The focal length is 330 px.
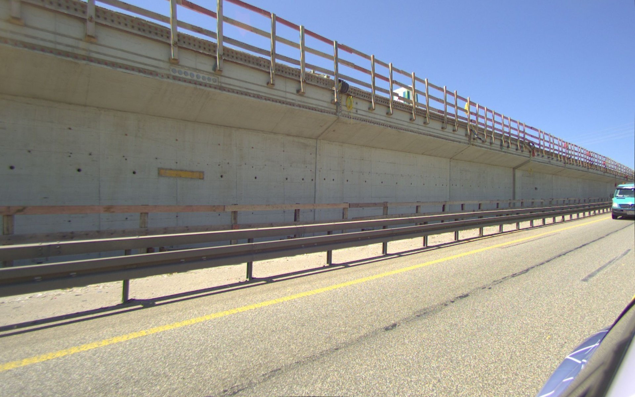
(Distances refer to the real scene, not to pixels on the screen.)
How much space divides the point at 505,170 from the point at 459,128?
942 centimetres

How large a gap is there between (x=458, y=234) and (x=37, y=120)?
1289 cm

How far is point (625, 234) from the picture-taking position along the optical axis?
1243 centimetres

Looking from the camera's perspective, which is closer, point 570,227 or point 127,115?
point 127,115

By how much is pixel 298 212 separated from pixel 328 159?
350 centimetres

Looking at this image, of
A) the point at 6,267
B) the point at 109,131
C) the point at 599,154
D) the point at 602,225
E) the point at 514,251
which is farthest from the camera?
the point at 599,154

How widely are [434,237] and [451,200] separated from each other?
14.2 ft

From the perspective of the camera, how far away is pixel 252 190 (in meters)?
10.3

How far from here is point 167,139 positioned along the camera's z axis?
8663 millimetres

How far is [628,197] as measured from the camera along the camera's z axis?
69.0 ft

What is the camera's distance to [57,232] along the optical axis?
23.5ft

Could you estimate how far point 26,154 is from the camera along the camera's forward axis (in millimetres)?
6851

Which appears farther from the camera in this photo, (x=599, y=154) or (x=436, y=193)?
(x=599, y=154)

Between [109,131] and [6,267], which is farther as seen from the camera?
[109,131]

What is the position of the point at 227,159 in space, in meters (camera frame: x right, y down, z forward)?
(-2.56, -1.00, 9.76)

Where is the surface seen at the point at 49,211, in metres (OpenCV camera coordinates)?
(-4.69, 0.29, 5.85)

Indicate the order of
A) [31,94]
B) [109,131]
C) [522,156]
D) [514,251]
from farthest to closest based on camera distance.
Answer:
[522,156]
[514,251]
[109,131]
[31,94]

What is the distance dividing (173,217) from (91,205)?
1849 millimetres

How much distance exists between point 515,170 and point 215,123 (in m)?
23.9

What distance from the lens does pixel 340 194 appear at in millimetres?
12791

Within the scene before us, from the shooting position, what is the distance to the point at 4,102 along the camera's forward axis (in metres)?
6.62

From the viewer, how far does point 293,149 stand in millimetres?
11323

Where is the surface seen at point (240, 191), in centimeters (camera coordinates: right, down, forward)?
(-222, -9, 1005)
